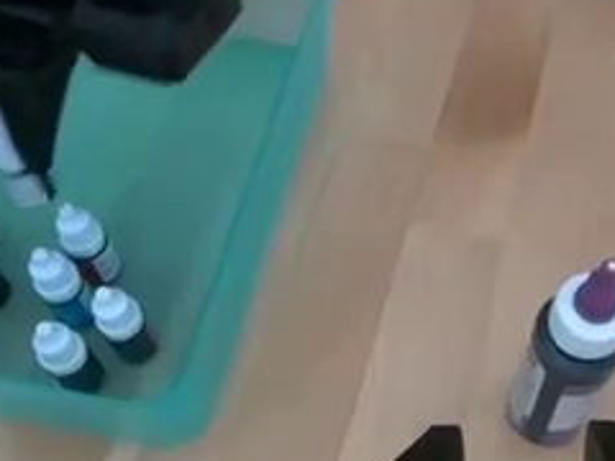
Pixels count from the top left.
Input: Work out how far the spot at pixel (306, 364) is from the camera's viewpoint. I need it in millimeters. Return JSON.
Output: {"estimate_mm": 370}
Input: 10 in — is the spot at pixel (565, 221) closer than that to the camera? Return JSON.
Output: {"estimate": false}
